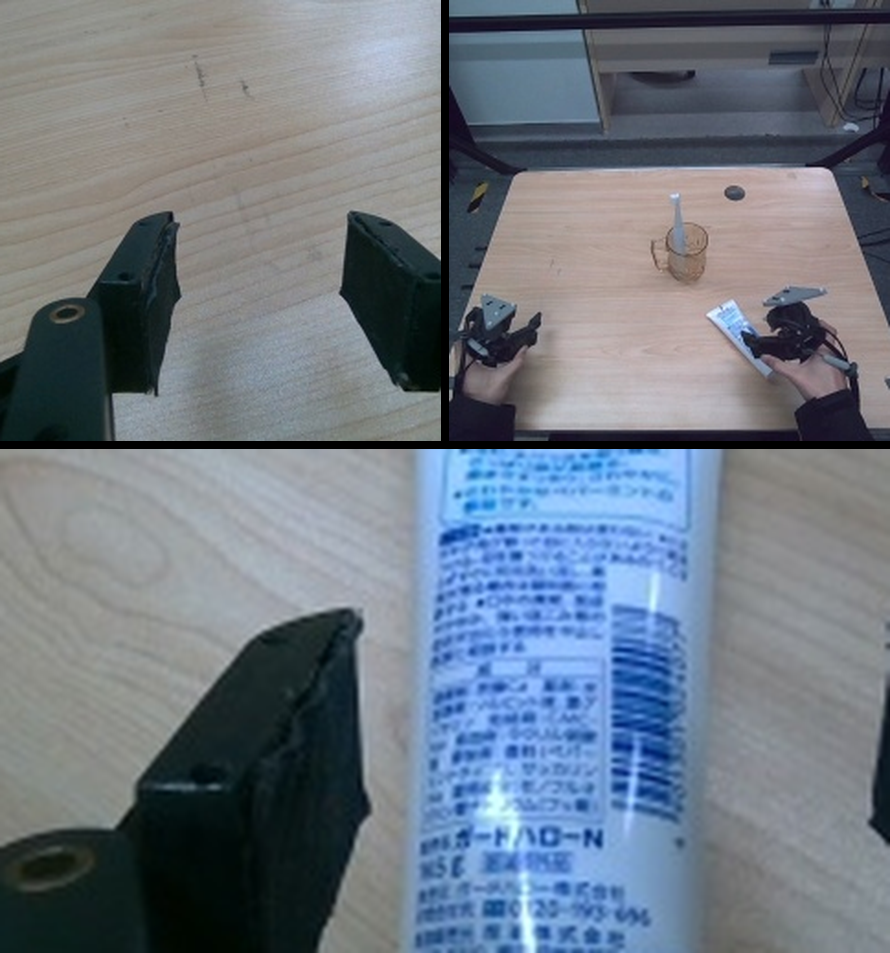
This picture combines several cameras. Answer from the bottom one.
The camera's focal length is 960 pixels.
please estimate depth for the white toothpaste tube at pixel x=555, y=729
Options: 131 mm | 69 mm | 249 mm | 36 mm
131 mm
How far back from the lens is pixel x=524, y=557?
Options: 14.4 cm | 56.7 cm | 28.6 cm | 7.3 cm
14.4 cm
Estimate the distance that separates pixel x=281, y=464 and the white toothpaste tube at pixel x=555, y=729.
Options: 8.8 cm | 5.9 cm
8.8 cm
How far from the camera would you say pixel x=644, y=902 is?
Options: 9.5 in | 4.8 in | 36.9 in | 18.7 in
4.8 in
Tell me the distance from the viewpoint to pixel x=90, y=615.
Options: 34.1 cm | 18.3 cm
18.3 cm
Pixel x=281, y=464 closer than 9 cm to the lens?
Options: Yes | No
No
